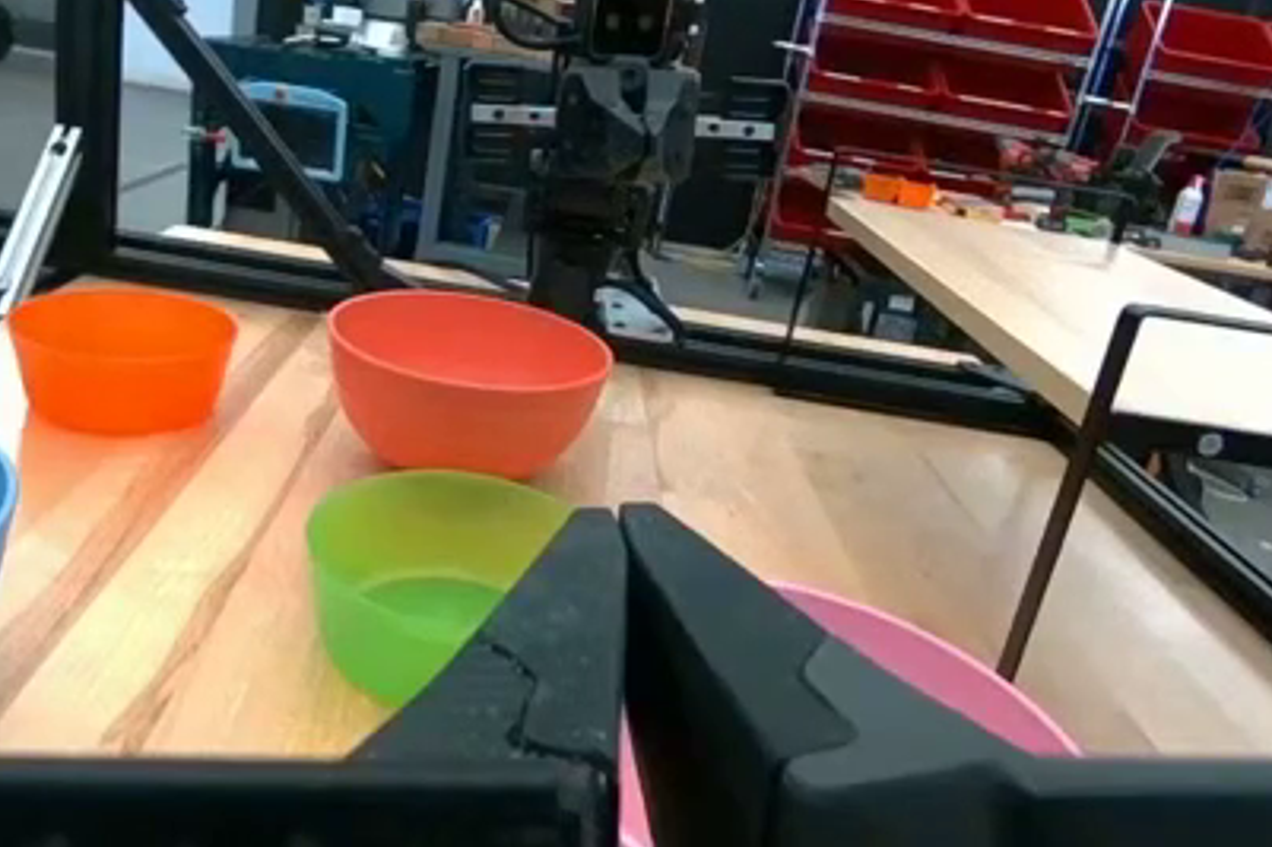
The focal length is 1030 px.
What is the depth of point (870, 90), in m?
3.881
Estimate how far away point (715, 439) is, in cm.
63.3
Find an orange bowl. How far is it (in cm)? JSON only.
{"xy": [429, 382], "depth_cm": 45.7}
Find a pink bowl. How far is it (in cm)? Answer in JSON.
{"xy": [981, 686], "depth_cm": 28.8}
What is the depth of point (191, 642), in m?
0.368
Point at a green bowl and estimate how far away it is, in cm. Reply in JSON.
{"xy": [423, 537], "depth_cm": 42.8}
